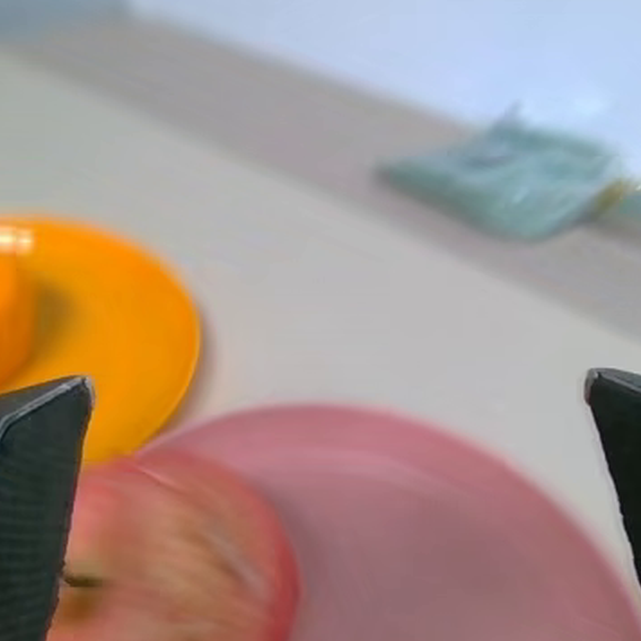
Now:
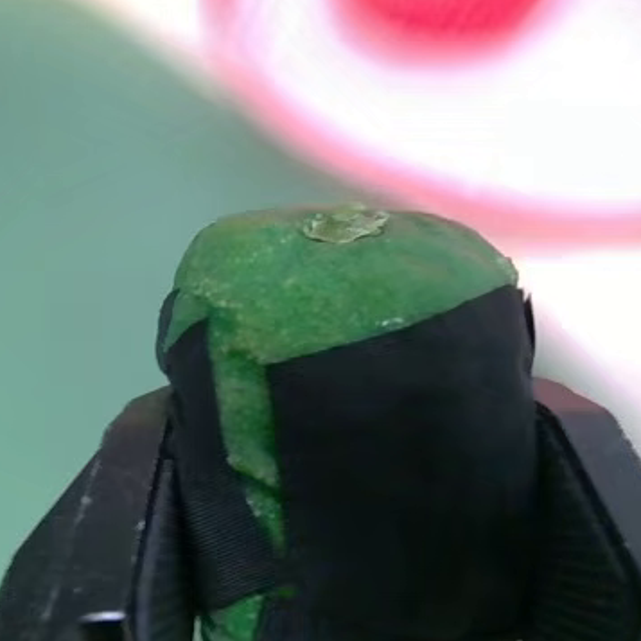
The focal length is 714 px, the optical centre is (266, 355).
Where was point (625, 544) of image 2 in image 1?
on the gripper
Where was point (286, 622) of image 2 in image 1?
moved
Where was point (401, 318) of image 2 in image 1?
moved
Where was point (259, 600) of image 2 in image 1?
moved
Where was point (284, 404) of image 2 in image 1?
moved
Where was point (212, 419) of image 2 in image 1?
moved
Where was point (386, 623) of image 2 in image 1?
moved
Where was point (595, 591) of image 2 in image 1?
on the gripper
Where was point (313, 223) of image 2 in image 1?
moved
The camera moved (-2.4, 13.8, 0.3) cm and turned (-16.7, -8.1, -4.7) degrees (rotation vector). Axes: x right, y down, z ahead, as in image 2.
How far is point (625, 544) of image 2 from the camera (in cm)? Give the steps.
In image 1: it moves with the camera, so can't triangulate
Depth by eye ≈ 6.1 cm
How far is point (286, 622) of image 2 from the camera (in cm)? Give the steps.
In image 1: it moved, so can't triangulate
Depth by eye ≈ 6.8 cm
